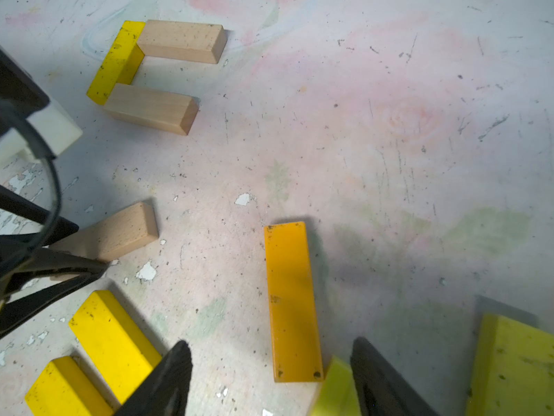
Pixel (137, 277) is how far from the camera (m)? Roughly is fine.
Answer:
about 0.18 meters
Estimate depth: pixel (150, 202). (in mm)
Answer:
about 201 millimeters
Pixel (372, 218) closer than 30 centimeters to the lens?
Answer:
yep
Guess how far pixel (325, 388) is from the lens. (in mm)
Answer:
about 133 millimeters
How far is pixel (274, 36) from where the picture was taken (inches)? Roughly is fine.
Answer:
about 9 inches
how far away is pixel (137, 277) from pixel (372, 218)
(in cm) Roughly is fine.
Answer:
about 19 centimeters
